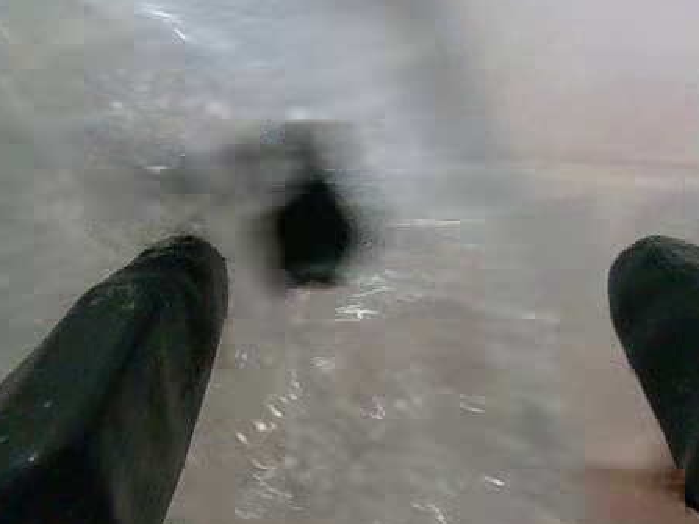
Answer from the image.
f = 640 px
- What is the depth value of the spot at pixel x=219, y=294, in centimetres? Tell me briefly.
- It's 10.1 cm away.
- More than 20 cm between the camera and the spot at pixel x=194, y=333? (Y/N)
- N
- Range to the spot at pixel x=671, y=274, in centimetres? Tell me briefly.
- Roughly 8.8 cm from the viewpoint.
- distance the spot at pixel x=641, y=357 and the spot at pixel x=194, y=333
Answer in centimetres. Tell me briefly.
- Close to 6.4 cm.
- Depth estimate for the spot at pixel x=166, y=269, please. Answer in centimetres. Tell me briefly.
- About 8.5 cm.
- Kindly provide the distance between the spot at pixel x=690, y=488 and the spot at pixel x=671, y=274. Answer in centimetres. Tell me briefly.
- That's roughly 2.8 cm.
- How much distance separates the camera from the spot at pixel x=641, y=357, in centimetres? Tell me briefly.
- 9.3 cm.
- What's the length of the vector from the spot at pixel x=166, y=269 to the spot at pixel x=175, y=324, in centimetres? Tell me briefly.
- Roughly 0.9 cm in a straight line.
